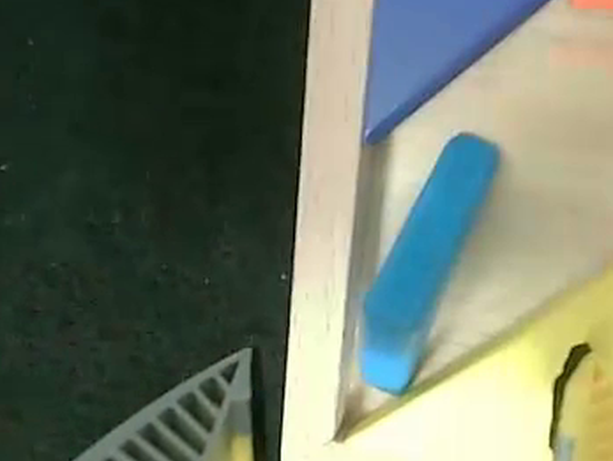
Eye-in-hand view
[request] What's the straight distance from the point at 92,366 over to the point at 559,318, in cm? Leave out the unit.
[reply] 9.3
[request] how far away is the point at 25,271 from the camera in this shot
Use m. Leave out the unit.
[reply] 0.164
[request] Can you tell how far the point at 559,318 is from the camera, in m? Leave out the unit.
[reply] 0.122
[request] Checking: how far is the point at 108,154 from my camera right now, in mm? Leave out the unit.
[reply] 149
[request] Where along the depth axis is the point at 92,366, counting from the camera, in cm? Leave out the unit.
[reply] 16.3
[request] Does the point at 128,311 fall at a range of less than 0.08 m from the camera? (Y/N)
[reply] N
